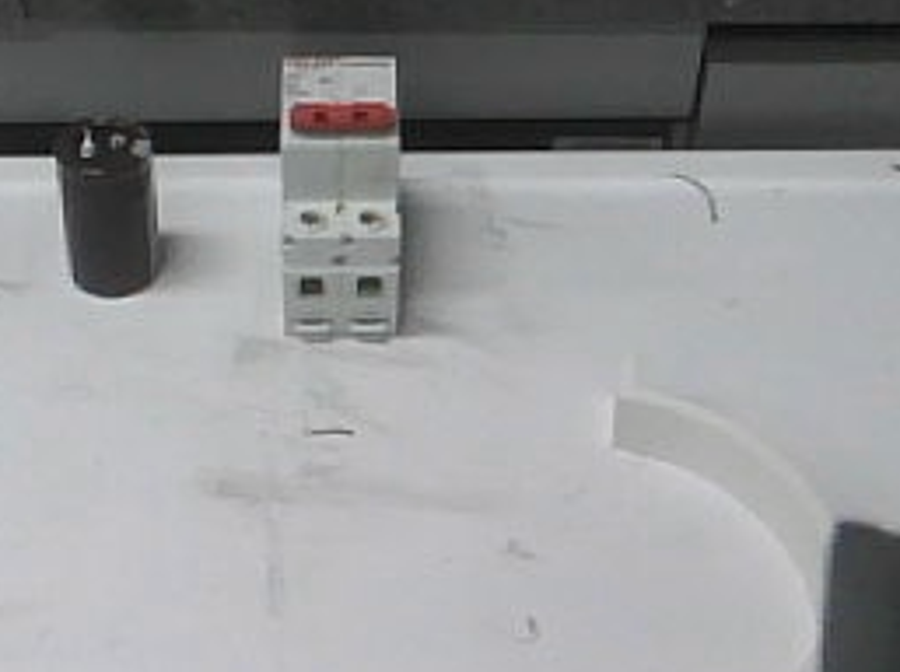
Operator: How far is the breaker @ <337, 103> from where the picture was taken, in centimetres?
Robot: 50.3 centimetres.
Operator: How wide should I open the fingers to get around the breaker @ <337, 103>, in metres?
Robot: 0.033 metres.
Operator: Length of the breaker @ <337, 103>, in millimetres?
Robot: 84 millimetres.
